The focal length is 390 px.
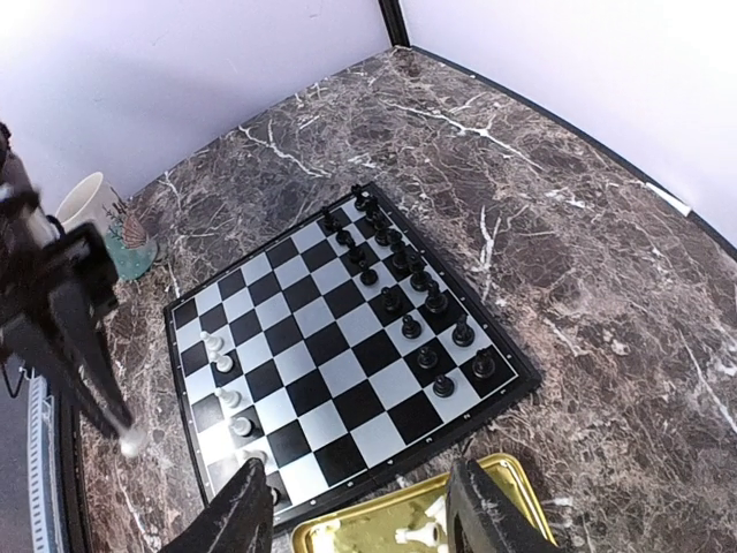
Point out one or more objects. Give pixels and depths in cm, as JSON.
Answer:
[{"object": "black men", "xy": [389, 301], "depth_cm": 33.0}]

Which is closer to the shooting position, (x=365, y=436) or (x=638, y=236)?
(x=365, y=436)

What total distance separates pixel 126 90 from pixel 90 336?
591 millimetres

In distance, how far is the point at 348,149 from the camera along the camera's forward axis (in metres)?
0.51

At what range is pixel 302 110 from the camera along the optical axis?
24.45 inches

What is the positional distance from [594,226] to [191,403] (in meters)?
0.42

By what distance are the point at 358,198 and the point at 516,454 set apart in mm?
283

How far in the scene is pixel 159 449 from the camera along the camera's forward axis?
332 millimetres

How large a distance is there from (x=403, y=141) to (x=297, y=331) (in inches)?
11.29

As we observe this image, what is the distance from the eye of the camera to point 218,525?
0.06 metres

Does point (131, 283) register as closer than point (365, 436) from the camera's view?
No

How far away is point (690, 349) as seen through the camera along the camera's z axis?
0.24m

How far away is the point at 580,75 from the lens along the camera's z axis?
378mm

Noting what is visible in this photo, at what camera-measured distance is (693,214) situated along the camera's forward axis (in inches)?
12.50

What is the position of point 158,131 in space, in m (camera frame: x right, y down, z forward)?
(-0.369, -0.269, 0.633)

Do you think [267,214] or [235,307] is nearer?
[235,307]

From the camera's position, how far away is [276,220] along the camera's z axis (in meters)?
0.47

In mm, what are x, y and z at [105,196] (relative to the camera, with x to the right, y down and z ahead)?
(-313, -100, 415)
